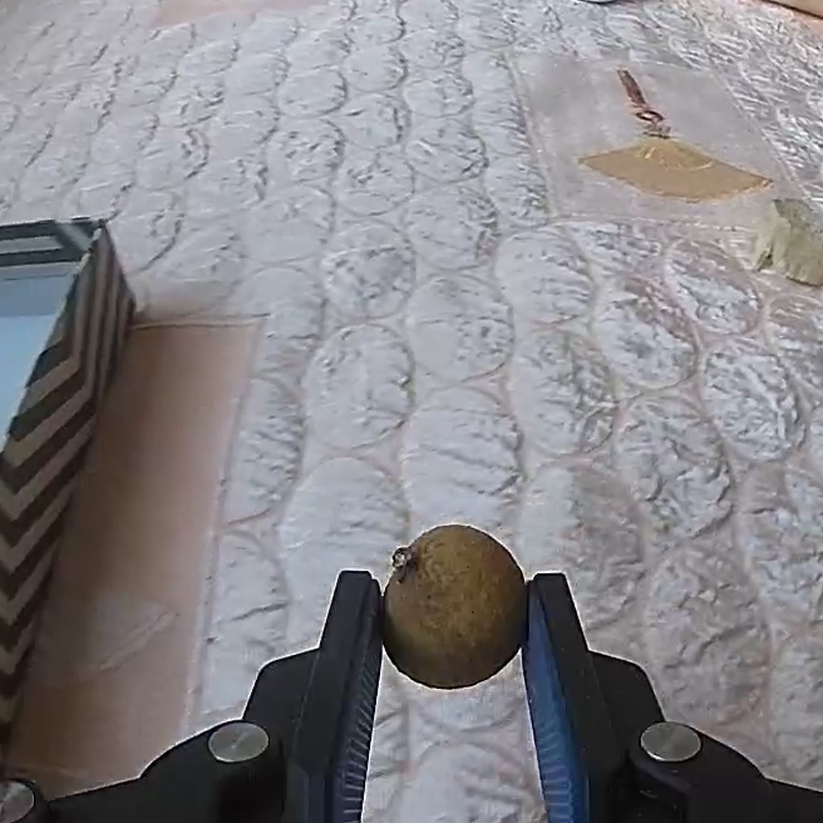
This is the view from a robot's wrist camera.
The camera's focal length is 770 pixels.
Input: To get to the striped tray at (x=20, y=493) in this view, which way must the round brown rough-skinned longan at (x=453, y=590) slide, left or right?
Output: left
Input: Suppose the fingers open to 39 millimeters. Is the round brown rough-skinned longan narrow enough to slip between them? Return a boolean.
Output: true
